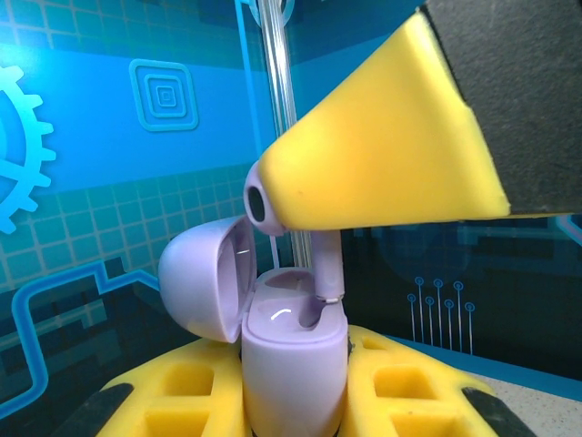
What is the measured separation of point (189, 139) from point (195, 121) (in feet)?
0.121

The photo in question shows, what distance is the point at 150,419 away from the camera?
6.5 centimetres

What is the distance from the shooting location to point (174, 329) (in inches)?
24.17

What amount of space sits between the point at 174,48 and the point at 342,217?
2.164 feet

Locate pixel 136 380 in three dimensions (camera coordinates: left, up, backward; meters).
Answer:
(0.032, -0.034, -0.074)

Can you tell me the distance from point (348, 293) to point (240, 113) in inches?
18.27

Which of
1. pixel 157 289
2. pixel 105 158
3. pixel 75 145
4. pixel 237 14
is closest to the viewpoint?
pixel 75 145

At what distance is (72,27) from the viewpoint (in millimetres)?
494

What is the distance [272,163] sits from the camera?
6.1 centimetres

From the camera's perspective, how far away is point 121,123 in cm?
54.6

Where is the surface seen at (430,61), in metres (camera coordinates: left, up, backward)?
(-0.021, 0.024, -0.053)

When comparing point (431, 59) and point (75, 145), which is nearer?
point (431, 59)

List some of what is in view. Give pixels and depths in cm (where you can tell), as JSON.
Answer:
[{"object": "open lilac case", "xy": [296, 360], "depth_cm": 6.8}, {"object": "lilac earbud", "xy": [320, 264]}]

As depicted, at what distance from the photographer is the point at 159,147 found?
594 mm

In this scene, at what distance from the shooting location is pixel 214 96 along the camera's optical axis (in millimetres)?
677

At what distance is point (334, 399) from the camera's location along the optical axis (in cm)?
7.2

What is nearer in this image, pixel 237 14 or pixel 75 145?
pixel 75 145

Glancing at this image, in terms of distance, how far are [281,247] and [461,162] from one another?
769 millimetres
